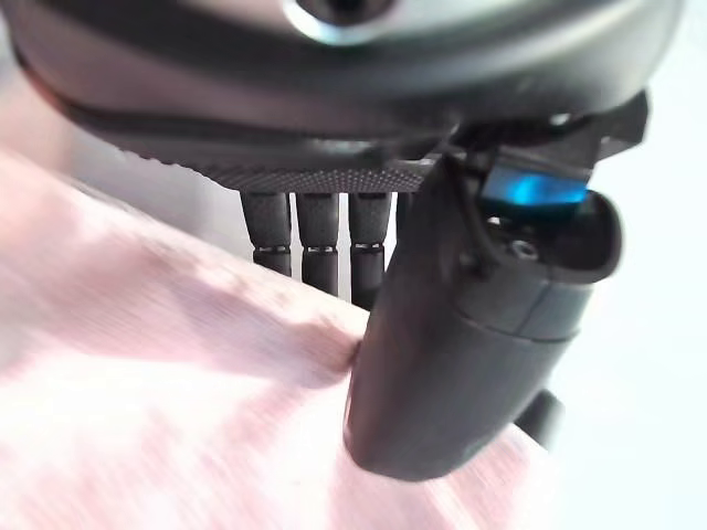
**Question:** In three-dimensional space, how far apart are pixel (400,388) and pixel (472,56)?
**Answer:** 5.5 cm

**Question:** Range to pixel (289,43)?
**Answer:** 4.0 cm

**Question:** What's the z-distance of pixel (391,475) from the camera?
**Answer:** 8.4 cm

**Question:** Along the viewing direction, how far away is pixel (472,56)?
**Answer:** 3.9 cm

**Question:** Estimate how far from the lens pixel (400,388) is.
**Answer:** 6.7 cm

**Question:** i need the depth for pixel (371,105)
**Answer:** 4.4 cm

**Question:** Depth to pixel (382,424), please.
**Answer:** 7.5 cm

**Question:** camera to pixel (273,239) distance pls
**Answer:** 13.8 cm

